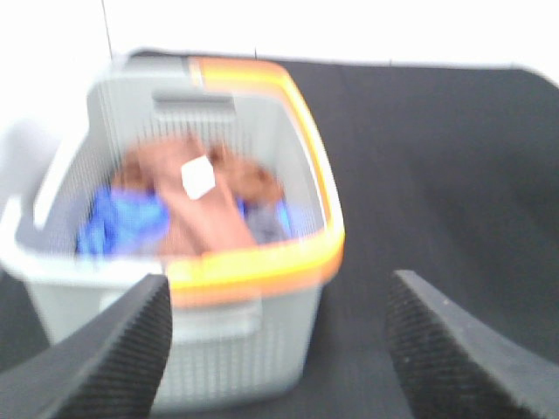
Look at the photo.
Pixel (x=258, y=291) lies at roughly 13 inches from the camera.
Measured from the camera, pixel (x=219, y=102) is 24 inches away.
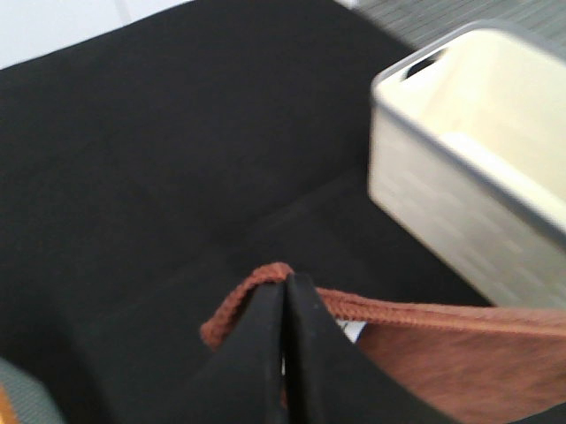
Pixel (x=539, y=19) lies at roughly 84 inches from the camera.
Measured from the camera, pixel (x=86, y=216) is 27 inches away.
